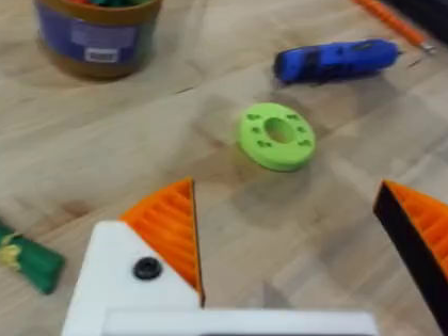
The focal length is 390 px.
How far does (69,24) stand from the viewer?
0.373 metres

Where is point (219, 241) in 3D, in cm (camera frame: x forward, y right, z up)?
(36.3, -0.5, -6.9)

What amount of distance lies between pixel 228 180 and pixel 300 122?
0.400 feet

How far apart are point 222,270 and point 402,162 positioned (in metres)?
0.287

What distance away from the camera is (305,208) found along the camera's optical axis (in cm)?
41.5

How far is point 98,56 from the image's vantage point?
403 mm

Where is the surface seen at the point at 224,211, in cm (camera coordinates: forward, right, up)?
(38.4, 0.0, -4.3)

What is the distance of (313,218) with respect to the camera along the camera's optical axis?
410mm

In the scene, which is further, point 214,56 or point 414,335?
point 214,56

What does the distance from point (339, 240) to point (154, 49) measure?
0.320 meters

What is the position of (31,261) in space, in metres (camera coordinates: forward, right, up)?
(0.287, -0.147, -0.072)

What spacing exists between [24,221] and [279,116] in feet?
0.957

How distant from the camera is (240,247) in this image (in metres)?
0.367

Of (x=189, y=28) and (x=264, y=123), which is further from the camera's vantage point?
(x=189, y=28)

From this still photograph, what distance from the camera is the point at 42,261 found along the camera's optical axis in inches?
11.30

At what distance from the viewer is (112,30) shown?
380 mm

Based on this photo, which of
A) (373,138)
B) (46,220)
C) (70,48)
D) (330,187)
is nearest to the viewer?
(46,220)

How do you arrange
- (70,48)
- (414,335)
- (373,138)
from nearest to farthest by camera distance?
(414,335) < (70,48) < (373,138)

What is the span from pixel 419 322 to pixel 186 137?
0.958 ft

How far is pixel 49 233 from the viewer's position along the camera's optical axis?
0.322 metres

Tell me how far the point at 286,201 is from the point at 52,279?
238 mm

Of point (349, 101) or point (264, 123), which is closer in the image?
point (264, 123)

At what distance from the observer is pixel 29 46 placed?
17.33 inches
